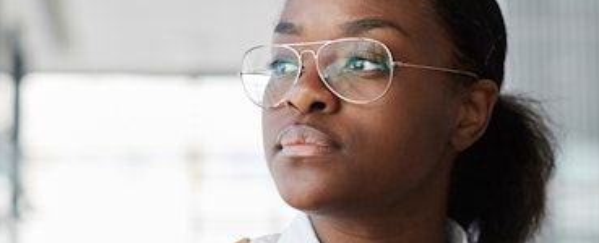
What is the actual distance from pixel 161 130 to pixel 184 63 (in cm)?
81

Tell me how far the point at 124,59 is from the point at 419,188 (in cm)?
1175

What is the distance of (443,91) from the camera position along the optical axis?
1.33 m

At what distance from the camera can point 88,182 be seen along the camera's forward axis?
44.7 ft

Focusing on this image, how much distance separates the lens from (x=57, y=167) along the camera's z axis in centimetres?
1352

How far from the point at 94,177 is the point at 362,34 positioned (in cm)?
1249

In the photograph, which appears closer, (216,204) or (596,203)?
(596,203)

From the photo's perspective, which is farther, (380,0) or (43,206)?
(43,206)

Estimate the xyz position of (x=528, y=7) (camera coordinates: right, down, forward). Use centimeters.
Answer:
(120, -60, 841)

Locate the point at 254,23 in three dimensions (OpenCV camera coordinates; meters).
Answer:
(-0.33, -0.72, 11.71)

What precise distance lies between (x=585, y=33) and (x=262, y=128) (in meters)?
7.35

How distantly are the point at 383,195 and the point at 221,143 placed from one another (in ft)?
40.4

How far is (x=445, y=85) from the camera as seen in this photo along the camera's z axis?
1.34 m

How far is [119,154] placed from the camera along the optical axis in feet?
44.4

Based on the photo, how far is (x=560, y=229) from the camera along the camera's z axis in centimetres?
813

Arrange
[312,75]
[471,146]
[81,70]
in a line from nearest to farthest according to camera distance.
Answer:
[312,75], [471,146], [81,70]

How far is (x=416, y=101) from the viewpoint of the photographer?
1303 mm

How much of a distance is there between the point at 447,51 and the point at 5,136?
1095 centimetres

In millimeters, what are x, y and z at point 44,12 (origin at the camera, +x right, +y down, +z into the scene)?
(-1821, -783, 11400)

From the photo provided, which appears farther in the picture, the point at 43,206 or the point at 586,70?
the point at 43,206

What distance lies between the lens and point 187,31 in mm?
11964

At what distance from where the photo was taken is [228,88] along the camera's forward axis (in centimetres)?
1332

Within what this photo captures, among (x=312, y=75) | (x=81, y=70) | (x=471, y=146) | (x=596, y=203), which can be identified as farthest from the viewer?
(x=81, y=70)
